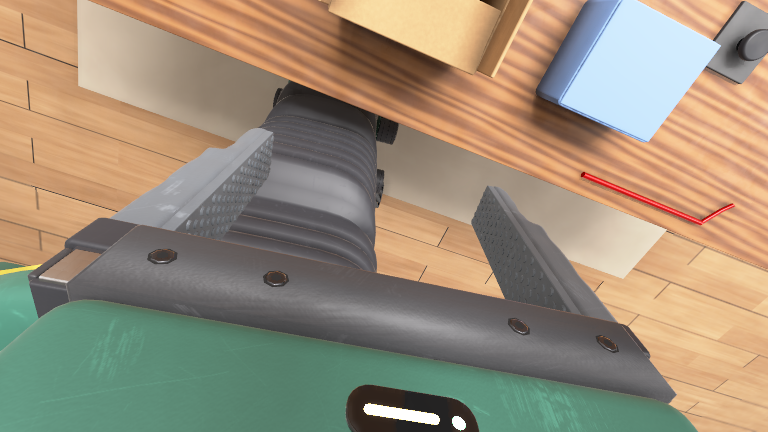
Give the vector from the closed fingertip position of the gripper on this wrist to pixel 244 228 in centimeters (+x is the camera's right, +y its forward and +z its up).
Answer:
(-19.6, 31.9, -3.6)

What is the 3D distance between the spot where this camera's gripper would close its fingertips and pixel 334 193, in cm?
40.8

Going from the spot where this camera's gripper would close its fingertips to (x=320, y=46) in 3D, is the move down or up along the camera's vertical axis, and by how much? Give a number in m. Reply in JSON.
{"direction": "up", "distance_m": 0.272}

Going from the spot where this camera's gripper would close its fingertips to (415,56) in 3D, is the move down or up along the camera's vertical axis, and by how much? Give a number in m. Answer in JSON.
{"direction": "up", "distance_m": 0.259}

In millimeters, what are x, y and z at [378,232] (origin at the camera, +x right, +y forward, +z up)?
(-26, 1694, -79)

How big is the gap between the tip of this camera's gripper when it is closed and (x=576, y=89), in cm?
50.1

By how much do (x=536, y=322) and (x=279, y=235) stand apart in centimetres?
47.0

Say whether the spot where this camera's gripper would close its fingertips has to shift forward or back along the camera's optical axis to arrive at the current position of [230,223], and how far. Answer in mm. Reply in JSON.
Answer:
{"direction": "back", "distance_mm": 49}

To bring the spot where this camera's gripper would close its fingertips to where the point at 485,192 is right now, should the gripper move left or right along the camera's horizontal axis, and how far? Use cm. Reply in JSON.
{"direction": "right", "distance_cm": 5.6}

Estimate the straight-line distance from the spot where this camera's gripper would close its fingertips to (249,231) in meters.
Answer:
0.373

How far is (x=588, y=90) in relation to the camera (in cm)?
54.6

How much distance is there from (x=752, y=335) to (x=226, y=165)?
298.9 centimetres

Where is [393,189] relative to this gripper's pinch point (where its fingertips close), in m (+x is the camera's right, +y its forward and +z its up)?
(0.045, 1.398, 0.100)

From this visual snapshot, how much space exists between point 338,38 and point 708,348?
8.907ft

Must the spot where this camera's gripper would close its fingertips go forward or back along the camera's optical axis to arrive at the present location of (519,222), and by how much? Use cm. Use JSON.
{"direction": "back", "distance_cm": 3.4}

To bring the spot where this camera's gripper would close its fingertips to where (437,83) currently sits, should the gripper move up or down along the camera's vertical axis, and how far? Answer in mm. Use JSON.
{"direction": "up", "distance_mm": 220}

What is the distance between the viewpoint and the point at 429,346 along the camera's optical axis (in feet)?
0.206

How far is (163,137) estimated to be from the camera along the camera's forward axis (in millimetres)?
1468

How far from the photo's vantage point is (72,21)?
1.267 metres

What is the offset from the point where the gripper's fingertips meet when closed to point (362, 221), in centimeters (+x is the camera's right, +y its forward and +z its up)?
(-3.4, 41.7, -2.8)
